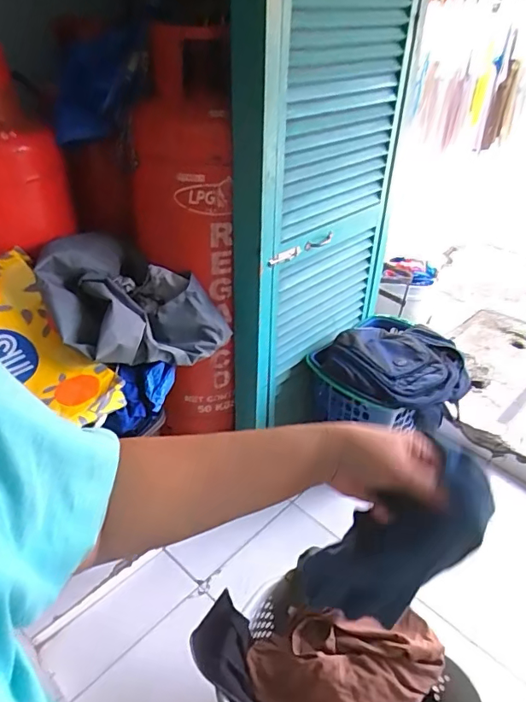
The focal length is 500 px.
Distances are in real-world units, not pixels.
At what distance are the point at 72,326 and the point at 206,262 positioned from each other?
0.38 meters

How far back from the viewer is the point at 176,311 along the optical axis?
1.28 m

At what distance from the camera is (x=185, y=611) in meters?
1.30

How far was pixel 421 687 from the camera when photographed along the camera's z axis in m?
0.83

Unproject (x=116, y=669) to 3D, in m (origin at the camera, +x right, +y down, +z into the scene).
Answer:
(-0.355, 0.771, 1.201)

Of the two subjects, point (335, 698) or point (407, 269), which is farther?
point (407, 269)

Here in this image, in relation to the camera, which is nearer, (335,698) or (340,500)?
(335,698)

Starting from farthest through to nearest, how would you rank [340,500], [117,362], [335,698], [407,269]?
[407,269] > [340,500] > [117,362] > [335,698]

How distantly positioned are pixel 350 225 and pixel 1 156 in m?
0.94

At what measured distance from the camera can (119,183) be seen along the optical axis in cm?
130.1

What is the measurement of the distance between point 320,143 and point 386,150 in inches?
12.05

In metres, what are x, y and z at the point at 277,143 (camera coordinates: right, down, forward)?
(0.032, -0.477, 1.137)

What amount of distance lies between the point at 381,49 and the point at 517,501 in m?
1.48

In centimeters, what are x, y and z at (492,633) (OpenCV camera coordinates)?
(74.3, 91.5, 160.6)

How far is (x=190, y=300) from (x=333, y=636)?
805mm

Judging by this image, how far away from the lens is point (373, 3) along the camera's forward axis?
1.18 meters

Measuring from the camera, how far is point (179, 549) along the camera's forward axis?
4.823 feet

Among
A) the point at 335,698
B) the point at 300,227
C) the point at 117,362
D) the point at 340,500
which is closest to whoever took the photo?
the point at 335,698

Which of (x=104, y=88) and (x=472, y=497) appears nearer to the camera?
(x=472, y=497)

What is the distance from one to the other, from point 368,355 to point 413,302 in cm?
92.2

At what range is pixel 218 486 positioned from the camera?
0.43 metres

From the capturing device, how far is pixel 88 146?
1299 mm

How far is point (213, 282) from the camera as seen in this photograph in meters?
1.35
